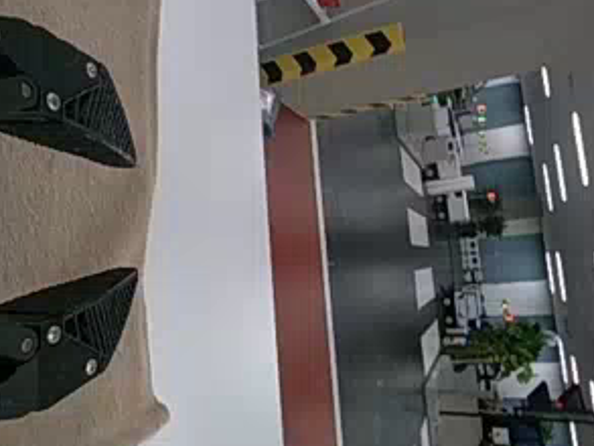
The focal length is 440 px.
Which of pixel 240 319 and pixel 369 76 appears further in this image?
pixel 369 76

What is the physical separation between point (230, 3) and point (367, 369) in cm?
373.2

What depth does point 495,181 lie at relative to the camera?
11270 millimetres

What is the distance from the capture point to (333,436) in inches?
119.36

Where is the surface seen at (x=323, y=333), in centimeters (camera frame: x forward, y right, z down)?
(310.9, 18.2, 77.5)

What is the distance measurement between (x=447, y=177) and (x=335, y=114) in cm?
655.5

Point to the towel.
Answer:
[37,213]

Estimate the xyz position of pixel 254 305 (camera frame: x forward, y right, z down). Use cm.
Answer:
(49.5, -4.8, 9.2)

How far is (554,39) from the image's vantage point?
2.129m

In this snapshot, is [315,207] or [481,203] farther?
[481,203]

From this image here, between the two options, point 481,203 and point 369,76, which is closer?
point 369,76

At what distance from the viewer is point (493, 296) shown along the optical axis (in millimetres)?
11955

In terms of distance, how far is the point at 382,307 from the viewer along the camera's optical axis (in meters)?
4.540

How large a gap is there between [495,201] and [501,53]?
393.16 inches

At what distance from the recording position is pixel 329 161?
358.5cm

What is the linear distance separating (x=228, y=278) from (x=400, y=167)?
6.373 meters

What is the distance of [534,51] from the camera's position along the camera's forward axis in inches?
88.19

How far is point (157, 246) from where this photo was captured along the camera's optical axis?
36.0 cm
